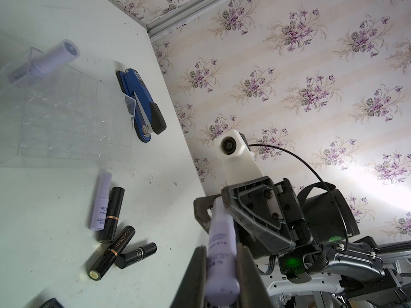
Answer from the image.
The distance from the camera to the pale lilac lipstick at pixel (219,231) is 11.3 cm.
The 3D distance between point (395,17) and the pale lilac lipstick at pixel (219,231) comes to 87.6 cm.
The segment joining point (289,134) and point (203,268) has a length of 69.4 cm.
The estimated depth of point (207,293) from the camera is 6.5 cm.
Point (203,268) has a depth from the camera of 8.1 cm.
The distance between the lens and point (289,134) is 68.1 cm.
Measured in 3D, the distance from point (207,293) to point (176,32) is 81.0 cm.
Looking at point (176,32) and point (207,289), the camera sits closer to point (207,289).
